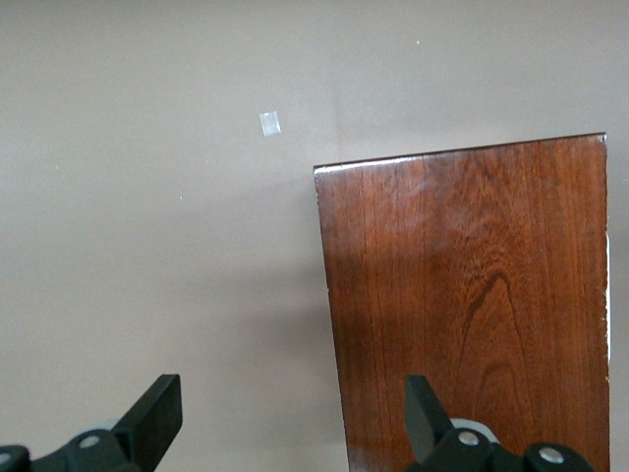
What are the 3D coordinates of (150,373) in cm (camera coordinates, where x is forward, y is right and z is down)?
(57.5, -25.3, 20.2)

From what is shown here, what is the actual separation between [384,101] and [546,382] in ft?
1.245

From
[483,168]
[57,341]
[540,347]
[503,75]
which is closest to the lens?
[483,168]

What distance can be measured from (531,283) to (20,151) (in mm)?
660

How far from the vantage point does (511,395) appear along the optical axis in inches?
14.13

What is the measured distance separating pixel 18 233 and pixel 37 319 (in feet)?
0.427

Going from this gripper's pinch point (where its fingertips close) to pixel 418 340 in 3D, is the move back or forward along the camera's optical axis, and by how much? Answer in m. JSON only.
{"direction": "forward", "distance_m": 0.187}

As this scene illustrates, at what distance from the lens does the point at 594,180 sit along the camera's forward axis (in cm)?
32.8

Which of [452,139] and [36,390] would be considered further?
[36,390]

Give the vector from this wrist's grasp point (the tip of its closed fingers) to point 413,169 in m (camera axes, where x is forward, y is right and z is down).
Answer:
(0.164, 0.093, -0.123)

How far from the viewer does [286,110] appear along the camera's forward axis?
1.699 feet

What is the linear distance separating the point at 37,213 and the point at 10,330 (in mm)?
186

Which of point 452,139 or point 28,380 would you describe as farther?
point 28,380

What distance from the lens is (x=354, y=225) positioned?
1.103ft

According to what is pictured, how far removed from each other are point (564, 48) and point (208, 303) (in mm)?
601

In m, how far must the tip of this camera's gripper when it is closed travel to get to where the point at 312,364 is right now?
0.424

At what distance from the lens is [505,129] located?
0.517 m

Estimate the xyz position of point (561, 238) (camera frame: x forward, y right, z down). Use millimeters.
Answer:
(336, 217, -2)

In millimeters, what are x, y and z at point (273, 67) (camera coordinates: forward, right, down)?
(510, -59, -232)

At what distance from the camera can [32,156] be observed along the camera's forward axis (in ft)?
1.743

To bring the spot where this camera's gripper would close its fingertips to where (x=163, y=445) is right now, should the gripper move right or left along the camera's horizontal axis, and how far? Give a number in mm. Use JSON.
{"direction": "left", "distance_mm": 45}

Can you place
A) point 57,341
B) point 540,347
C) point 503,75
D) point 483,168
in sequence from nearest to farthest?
1. point 483,168
2. point 540,347
3. point 503,75
4. point 57,341

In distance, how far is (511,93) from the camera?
20.09 inches

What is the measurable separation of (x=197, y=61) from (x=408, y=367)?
0.463m

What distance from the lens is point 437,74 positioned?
1.667 ft

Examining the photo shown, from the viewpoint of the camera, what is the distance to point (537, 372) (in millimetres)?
355

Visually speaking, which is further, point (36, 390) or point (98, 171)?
point (36, 390)
